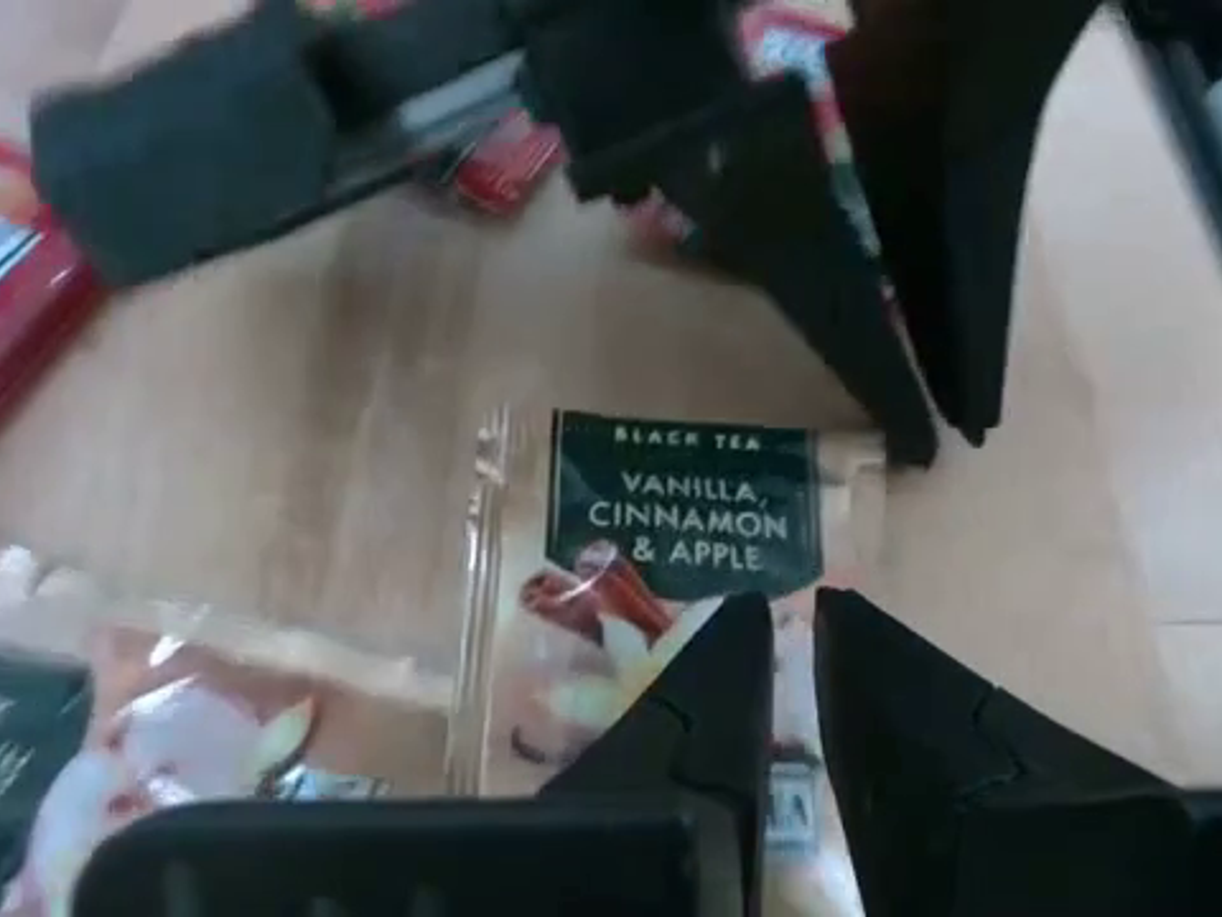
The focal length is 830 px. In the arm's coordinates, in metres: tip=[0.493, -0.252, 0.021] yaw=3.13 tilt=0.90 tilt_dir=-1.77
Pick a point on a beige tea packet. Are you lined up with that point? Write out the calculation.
Beige tea packet: at (663, 520)
Spot straight below the gripper: (750, 651)
Gap right in the picture: about -0.015 m
Gap up in the picture: about 0.019 m
Picture right, in the arm's axes = (cos(yaw), sin(yaw)) = (cos(3.13), sin(3.13)) = (-1.000, 0.012)
Picture up, in the arm's axes = (-sin(yaw), cos(yaw)) = (-0.012, -1.000)
Move = gap right * picture right + gap up * picture up = -0.015 * (-1.000, 0.012) + 0.019 * (-0.012, -1.000) = (0.015, -0.019) m
New position = tip + move = (0.493, -0.252) + (0.015, -0.019) = (0.508, -0.271) m
Distance to move = sqrt(0.015^2 + (-0.019)^2) = 0.024 m
Lined up (within 0.02 m)? 0.024 >= 0.02, so no
